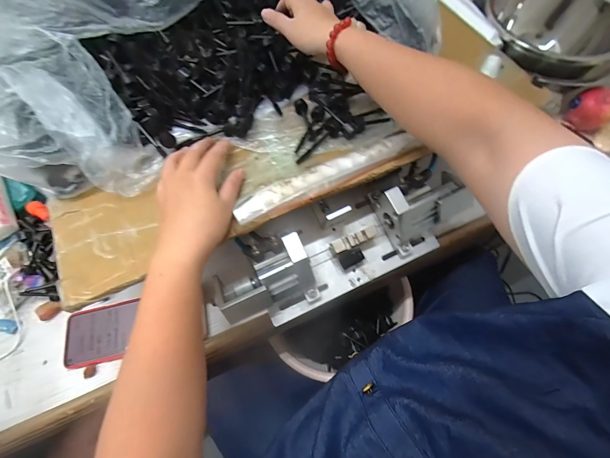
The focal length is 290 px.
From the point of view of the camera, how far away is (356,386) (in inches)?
11.44

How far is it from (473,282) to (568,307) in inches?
17.84

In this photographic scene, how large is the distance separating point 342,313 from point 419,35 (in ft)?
1.619

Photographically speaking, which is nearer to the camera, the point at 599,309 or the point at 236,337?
the point at 599,309

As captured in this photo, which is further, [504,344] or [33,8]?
[33,8]

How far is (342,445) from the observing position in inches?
9.63

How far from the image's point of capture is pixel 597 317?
0.551 feet

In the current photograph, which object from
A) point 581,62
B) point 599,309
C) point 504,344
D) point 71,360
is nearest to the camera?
point 599,309

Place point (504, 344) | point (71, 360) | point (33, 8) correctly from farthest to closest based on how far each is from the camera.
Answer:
point (71, 360) > point (33, 8) > point (504, 344)

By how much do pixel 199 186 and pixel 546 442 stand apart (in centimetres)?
33.5

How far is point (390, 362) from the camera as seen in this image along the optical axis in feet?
0.952

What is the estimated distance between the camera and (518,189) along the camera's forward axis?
0.236 m

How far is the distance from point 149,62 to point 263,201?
0.270 metres

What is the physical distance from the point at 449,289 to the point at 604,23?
565 mm

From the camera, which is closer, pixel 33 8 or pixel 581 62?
pixel 33 8

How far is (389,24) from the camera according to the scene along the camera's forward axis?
43.2cm

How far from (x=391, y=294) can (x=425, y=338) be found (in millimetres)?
394

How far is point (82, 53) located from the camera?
35.6cm

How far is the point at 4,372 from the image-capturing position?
0.411 metres

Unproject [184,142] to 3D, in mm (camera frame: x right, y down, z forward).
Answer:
(-162, -116, 393)

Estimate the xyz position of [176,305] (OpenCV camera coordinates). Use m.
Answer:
(-0.121, 0.072, 0.278)

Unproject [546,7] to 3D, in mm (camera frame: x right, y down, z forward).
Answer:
(469, -431, 571)

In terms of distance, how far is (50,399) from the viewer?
40.5 centimetres
